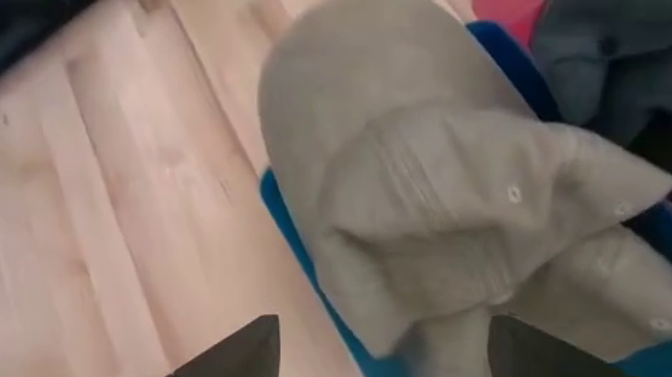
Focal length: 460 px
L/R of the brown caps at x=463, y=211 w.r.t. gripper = Right.
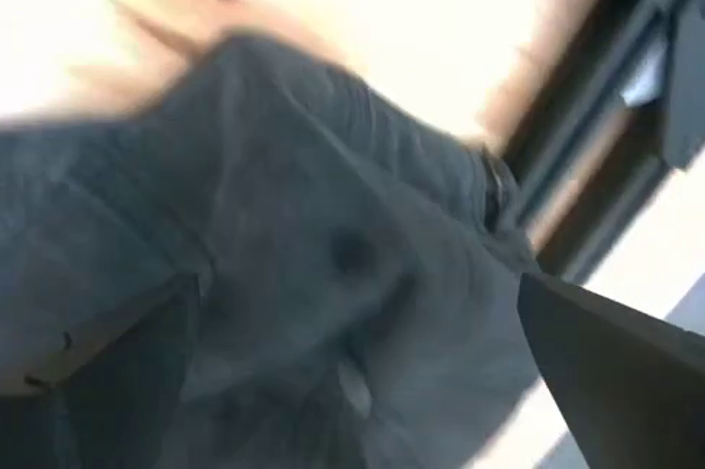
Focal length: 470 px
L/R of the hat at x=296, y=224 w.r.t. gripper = Left.
